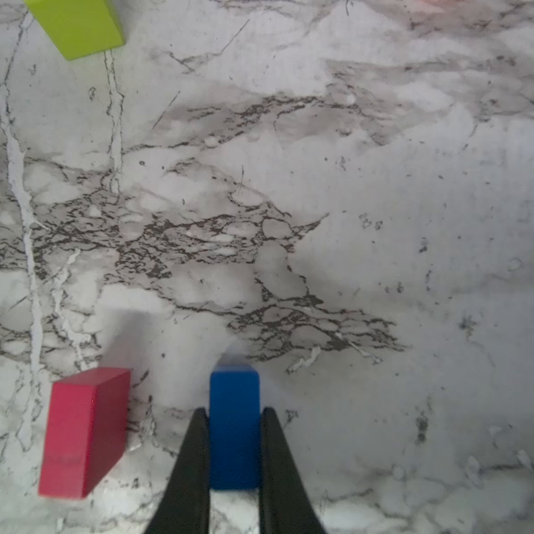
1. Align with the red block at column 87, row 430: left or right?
left
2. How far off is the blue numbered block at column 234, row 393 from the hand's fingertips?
approx. 1.4 cm
